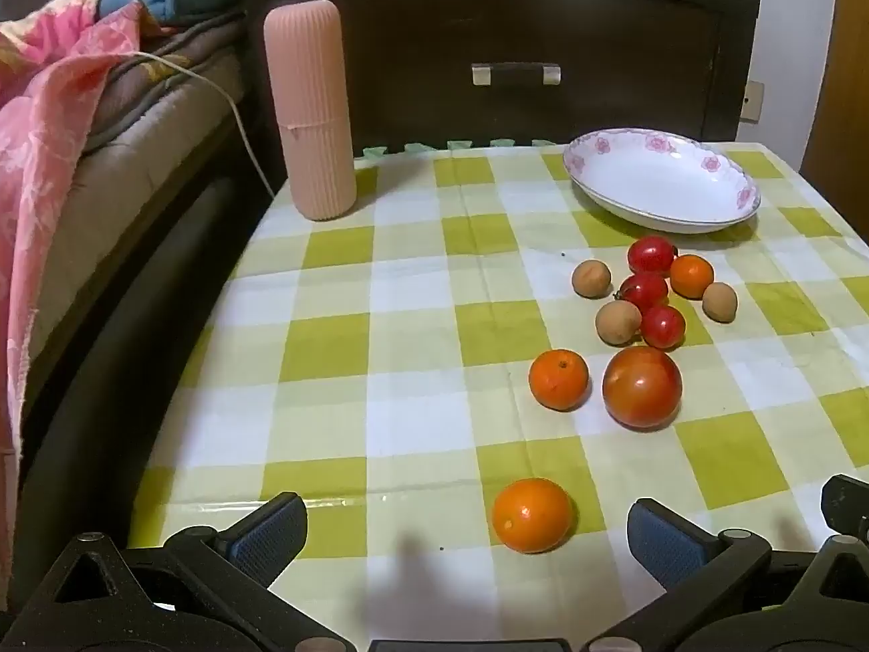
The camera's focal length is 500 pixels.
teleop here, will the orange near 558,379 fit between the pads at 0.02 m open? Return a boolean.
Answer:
false
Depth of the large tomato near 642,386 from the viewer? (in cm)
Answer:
24.4
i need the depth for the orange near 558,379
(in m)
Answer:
0.262
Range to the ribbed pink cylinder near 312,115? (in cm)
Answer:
33.0
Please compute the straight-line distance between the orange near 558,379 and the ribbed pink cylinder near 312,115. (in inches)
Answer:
10.8
